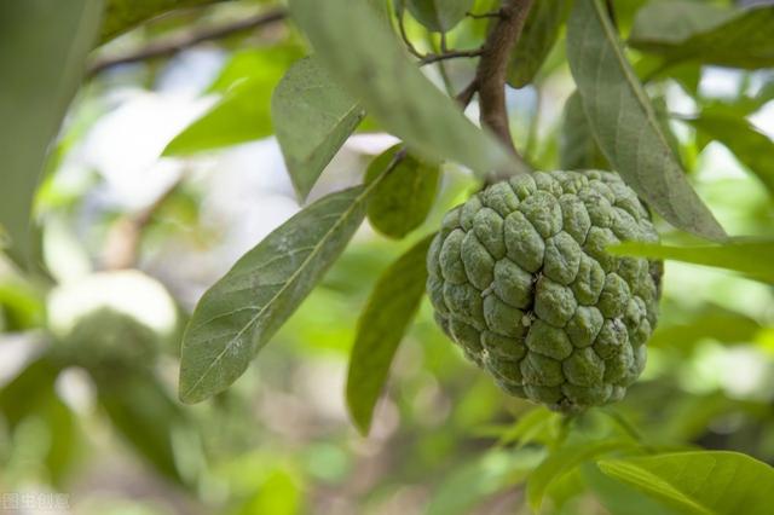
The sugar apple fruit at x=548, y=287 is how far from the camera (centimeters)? 51.0 centimeters
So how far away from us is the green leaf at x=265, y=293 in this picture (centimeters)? 53.0 centimeters
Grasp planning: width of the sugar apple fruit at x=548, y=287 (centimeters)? 7.7 centimeters
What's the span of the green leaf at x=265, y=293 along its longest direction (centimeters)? 10.0 centimeters
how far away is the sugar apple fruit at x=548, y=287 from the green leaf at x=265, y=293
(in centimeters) 9.7 centimeters
